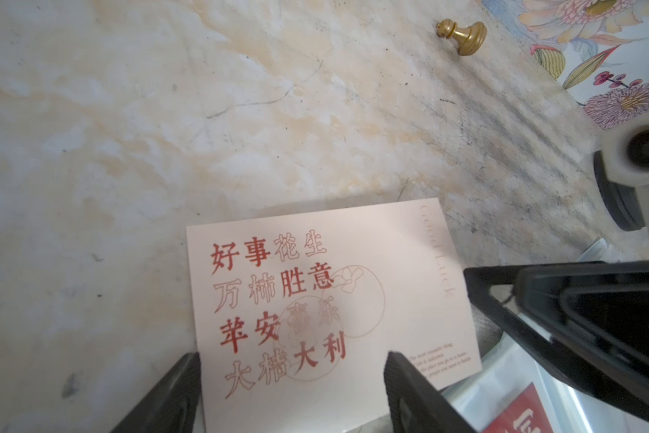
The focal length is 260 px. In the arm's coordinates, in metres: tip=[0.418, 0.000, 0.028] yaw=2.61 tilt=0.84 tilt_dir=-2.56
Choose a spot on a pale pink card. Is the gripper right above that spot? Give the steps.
Pale pink card: pixel (317, 290)
Where the gripper would land: (280, 361)
Offset right in the image ≈ 0.017 m
Offset up in the image ≈ 0.028 m
Image right, in the arm's axes = (cos(yaw), sin(yaw)) = (cos(2.61), sin(2.61)) = (-0.862, 0.507)
Image up, in the arm's axes = (-sin(yaw), cos(yaw)) = (-0.507, -0.862)
Move = offset right × image right + offset up × image up = 0.017 × (-0.862, 0.507) + 0.028 × (-0.507, -0.862) = (-0.029, -0.016) m
Target = tip + move = (0.418, 0.000) + (-0.029, -0.016) = (0.389, -0.016) m
Length of the move = √((-0.029)² + (-0.016)²) = 0.033 m
Lined up (within 0.02 m)? 0.033 ≥ 0.02, so no
